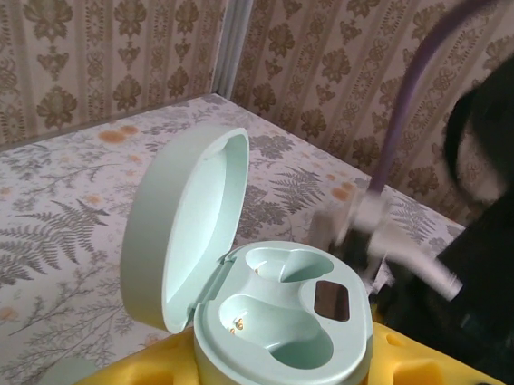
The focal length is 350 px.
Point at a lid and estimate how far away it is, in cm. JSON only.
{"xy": [161, 249], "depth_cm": 5.6}
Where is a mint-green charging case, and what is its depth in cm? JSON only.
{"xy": [283, 367], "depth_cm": 6.3}
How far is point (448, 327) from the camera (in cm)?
17.5
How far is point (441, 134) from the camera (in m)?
0.716
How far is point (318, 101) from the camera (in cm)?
81.0
